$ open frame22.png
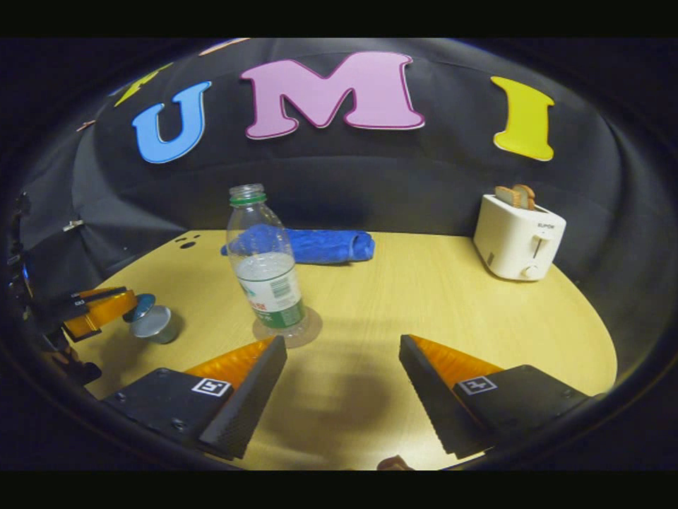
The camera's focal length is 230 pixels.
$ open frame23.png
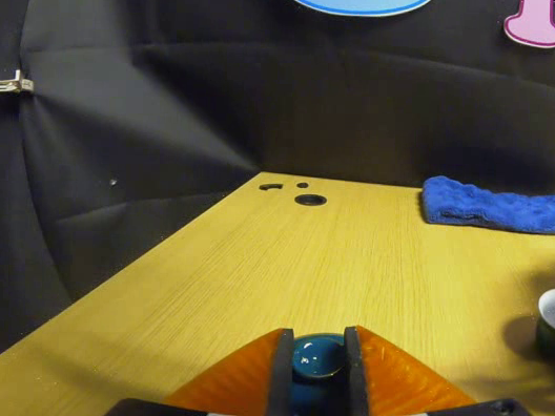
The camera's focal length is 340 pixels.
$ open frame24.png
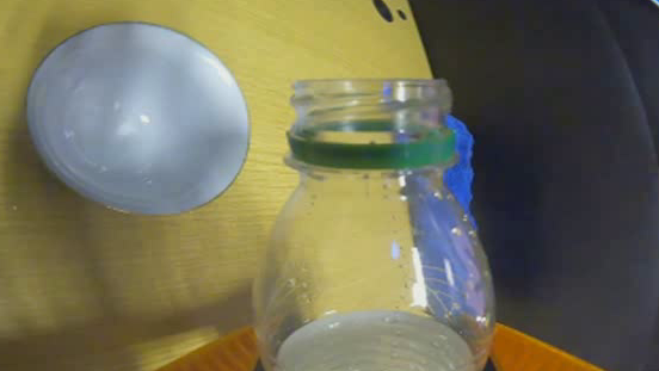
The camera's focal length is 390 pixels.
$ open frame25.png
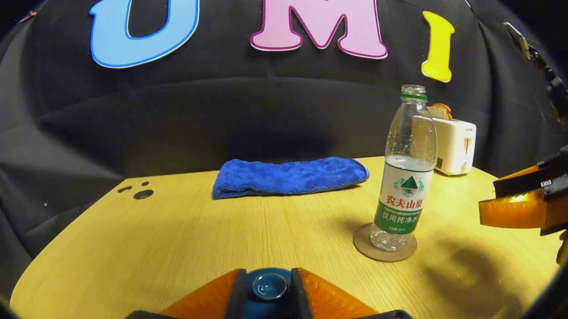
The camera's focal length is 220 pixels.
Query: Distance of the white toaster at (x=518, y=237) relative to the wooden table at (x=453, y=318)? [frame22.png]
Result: 0.219 meters
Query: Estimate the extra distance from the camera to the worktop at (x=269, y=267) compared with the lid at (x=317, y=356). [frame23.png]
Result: 0.233 meters
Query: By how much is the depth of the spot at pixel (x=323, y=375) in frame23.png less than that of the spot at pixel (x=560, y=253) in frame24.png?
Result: 0.278 meters
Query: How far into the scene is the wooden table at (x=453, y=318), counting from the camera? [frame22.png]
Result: 0.294 meters
